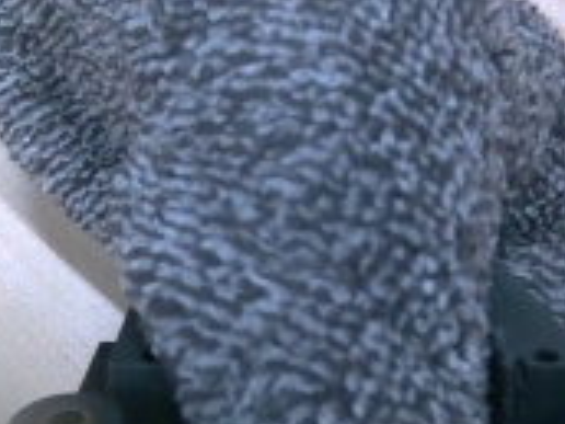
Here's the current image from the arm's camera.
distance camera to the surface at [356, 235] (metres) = 0.070
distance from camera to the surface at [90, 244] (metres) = 0.121
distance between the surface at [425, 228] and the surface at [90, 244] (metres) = 0.068
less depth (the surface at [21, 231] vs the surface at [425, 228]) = surface at [425, 228]
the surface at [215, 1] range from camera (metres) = 0.077
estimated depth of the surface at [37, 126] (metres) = 0.098
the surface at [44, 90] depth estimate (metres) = 0.097
